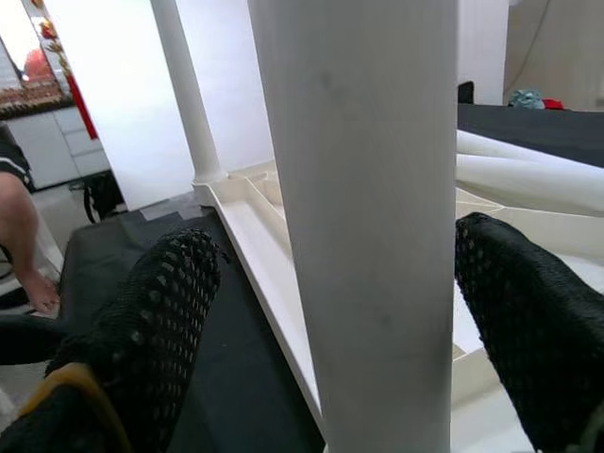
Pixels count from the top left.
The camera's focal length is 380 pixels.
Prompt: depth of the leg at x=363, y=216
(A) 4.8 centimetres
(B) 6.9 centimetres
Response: B

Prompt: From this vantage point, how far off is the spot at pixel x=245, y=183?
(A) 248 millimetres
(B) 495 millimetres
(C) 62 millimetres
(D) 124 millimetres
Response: B

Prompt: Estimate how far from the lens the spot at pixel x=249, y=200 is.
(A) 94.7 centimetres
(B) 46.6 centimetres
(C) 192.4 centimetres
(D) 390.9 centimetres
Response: B

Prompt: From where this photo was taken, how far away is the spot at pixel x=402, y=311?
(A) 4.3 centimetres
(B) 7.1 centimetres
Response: B

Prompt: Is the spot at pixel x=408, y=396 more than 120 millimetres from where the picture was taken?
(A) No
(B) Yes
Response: A

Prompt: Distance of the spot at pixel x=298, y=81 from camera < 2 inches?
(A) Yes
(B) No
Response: B

